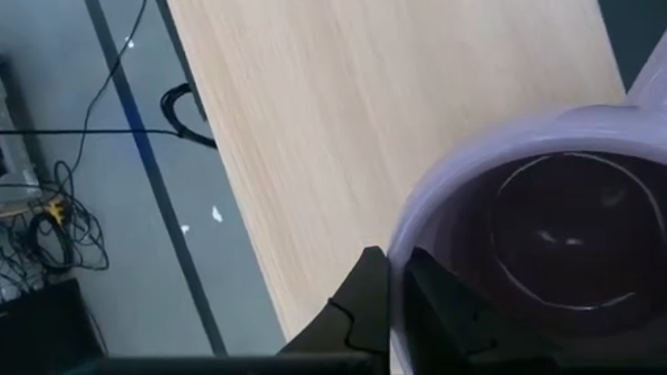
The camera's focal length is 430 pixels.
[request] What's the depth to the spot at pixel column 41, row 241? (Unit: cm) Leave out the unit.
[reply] 206.1
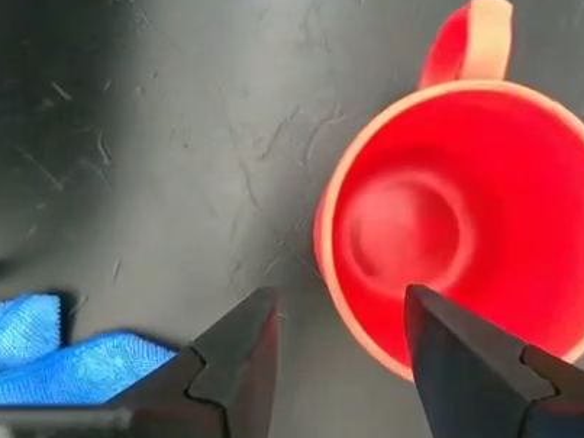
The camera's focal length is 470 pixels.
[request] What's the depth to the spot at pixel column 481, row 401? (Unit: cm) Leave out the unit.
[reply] 6.9
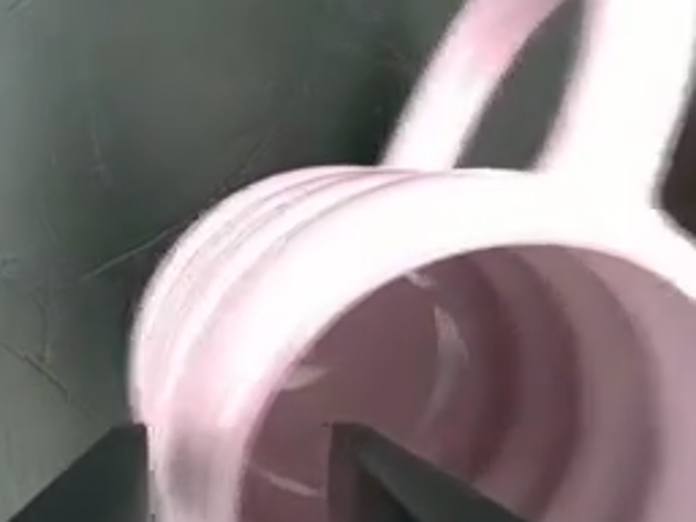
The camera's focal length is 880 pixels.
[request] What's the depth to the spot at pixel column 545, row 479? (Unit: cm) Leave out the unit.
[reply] 17.1
